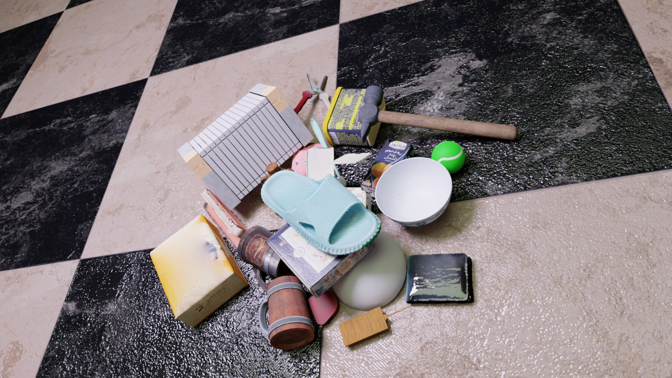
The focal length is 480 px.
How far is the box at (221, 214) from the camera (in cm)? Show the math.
Opposite edges: (202, 191), (240, 238)
Actual size parallel to the image plane ≈ 13.6 cm
Size in the image = sqrt((240 - 202)^2 + (238 - 191)^2) = 60 px
Distance from the camera = focal length * actual size / size in the image = 480 * 13.6 / 60 = 108.8 cm
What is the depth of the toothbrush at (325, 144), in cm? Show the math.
Opposite edges: (311, 118), (345, 186)
Actual size parallel to the image plane ≈ 16.8 cm
Size in the image = sqrt((345 - 311)^2 + (186 - 118)^2) = 76 px
Distance from the camera = focal length * actual size / size in the image = 480 * 16.8 / 76 = 106.1 cm
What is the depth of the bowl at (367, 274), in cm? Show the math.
Opposite edges: (399, 245), (346, 305)
Actual size parallel to the image plane ≈ 14.5 cm
Size in the image = sqrt((399 - 346)^2 + (305 - 245)^2) = 80 px
Distance from the camera = focal length * actual size / size in the image = 480 * 14.5 / 80 = 87.0 cm
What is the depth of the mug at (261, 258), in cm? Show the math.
Opposite edges: (248, 229), (276, 277)
Actual size parallel to the image plane ≈ 11.3 cm
Size in the image = sqrt((276 - 248)^2 + (277 - 229)^2) = 56 px
Distance from the camera = focal length * actual size / size in the image = 480 * 11.3 / 56 = 96.9 cm
